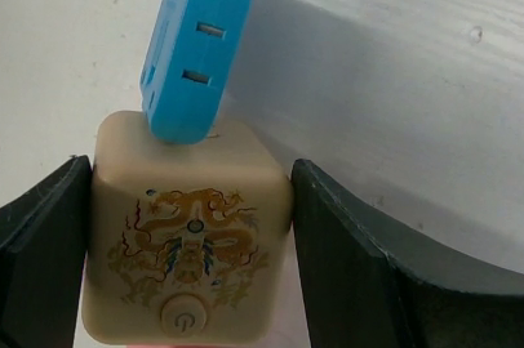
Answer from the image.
Q1. Can I get the width of the beige socket cube (m)?
A1. 0.052 m

Q2. How far from the camera would you say the beige socket cube is (m)?
A2. 0.131 m

